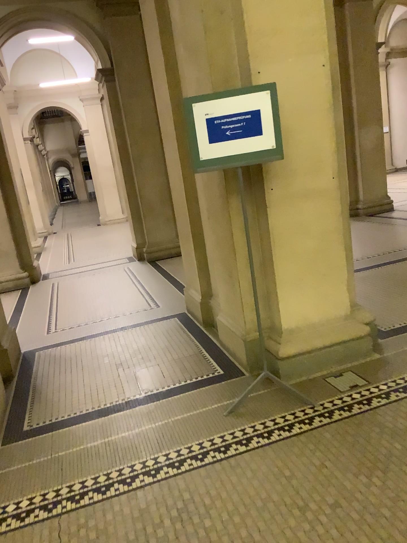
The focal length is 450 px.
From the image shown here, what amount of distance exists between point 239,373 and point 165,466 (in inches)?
42.4

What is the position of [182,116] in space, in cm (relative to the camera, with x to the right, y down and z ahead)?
(-17, -122, 369)

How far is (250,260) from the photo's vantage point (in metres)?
2.96

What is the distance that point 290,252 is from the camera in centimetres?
292

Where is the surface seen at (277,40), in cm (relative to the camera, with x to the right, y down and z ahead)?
(45, -133, 266)

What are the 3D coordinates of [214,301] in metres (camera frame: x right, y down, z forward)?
(0.10, 0.32, 4.01)

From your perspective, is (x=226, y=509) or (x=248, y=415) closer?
(x=226, y=509)

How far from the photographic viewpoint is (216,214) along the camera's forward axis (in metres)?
3.24

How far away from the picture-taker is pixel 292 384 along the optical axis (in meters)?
2.88

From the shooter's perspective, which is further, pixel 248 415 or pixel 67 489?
pixel 248 415

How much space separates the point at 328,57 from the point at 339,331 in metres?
1.76

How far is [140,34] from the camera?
186 inches

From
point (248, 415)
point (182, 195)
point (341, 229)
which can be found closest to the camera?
point (248, 415)

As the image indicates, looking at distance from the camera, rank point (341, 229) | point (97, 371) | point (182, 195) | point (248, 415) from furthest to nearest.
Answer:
point (182, 195)
point (97, 371)
point (341, 229)
point (248, 415)

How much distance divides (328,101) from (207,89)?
0.76m

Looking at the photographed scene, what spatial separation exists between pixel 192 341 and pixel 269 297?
1.15 meters

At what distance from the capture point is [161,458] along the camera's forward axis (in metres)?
2.34

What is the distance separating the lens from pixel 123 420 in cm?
276

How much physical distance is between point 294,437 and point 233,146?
5.19 ft

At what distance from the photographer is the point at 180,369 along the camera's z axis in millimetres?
3389

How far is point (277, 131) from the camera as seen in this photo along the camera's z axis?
2.46m

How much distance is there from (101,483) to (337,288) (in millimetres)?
1890

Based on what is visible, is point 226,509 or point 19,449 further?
point 19,449
